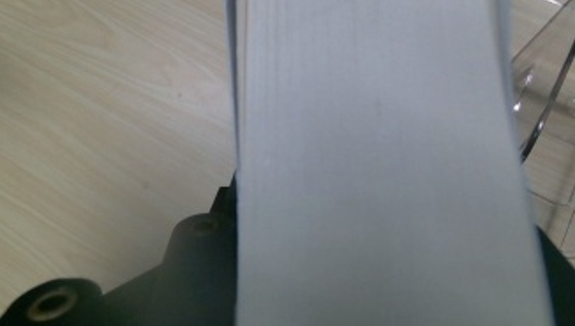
Query: What's the depth of the point at (295,205) in this frame? Measure in m. Just the number.
Result: 0.068
Query: what is distance between the point at (365,164) and the point at (526,46)
Measure in m. Just the number.
Result: 0.318
Query: Give me the direct distance from the point at (210,2) to the point at (344,312). Measure in m. Just the number.
Result: 0.368
Query: Is the point at (365,164) nearer the camera than the point at (210,2) is? (yes/no)
Result: Yes.
Query: For this image, determine the depth of the point at (441,275). Measure in m. Just the number.
Result: 0.063
Query: Give me the direct distance from the point at (210,252) to the point at (295,205). Measure in m. Just the number.
Result: 0.019
